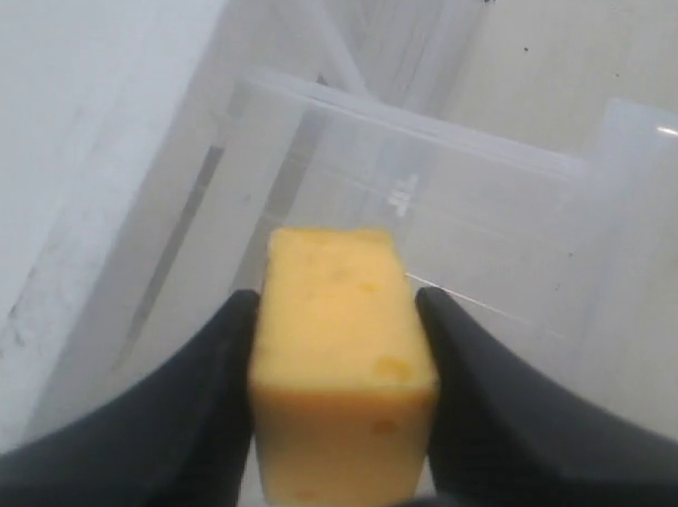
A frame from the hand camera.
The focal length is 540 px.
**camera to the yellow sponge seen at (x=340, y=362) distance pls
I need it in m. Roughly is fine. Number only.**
0.09

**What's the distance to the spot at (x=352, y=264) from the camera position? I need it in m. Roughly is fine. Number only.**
0.12

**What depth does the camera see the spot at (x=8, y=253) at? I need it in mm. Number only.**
145

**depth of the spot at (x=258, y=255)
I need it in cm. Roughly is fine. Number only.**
21

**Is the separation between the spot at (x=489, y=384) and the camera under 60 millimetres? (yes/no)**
no

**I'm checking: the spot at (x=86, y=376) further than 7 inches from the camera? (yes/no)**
no

